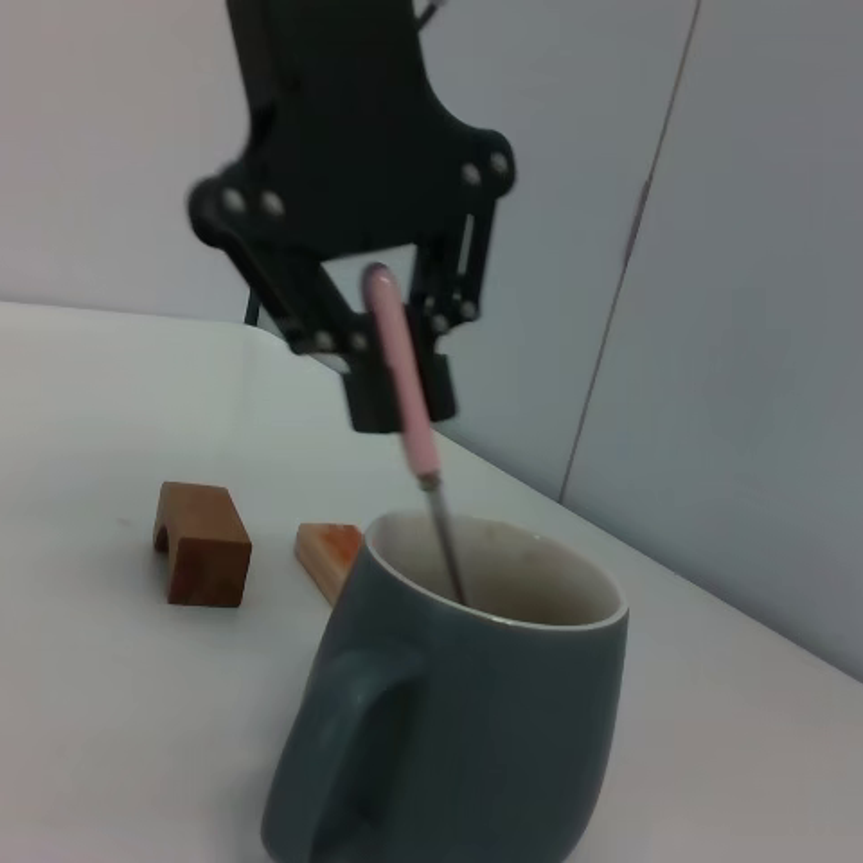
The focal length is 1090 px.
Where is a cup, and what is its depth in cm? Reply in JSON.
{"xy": [452, 732], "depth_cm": 28.1}
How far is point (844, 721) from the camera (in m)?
0.47
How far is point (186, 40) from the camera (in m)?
0.84
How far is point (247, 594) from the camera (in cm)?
45.2
